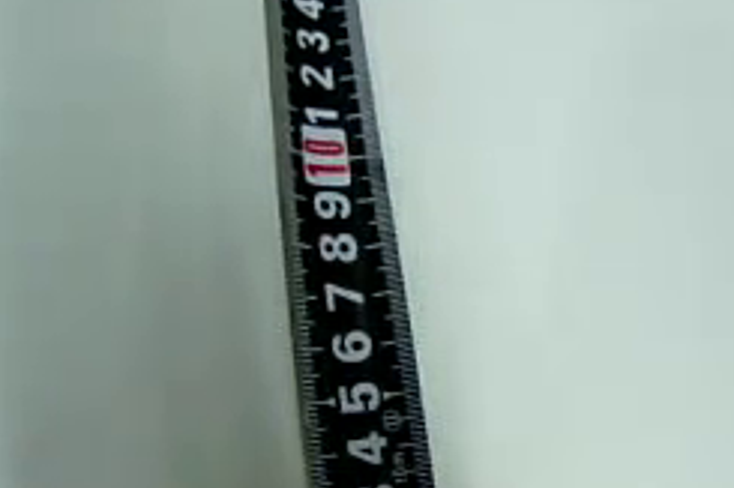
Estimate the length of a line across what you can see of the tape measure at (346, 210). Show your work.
Physical size ≈ 2.0 cm
Edge pixels: (287, 219), (388, 204)
Size in pixels = √((388 − 287)² + (219 − 204)²) = 102 px
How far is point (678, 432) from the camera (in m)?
0.129
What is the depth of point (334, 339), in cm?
11.5
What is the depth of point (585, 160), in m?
0.138
